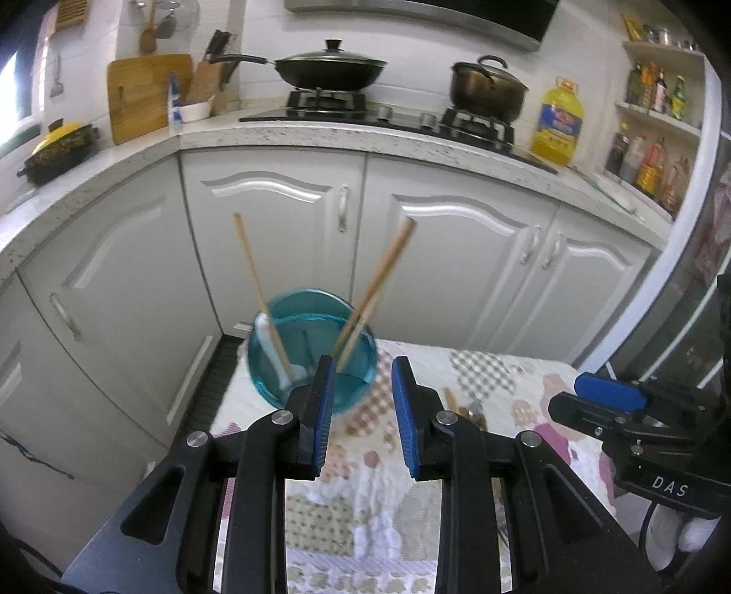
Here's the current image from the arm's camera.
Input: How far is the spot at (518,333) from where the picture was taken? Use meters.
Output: 0.784 m
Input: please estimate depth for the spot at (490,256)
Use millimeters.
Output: 617 mm
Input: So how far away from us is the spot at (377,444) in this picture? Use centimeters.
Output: 30.2 cm
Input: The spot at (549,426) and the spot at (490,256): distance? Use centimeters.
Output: 41.7 cm
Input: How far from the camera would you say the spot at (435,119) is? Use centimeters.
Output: 51.8 cm
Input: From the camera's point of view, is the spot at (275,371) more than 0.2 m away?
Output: yes
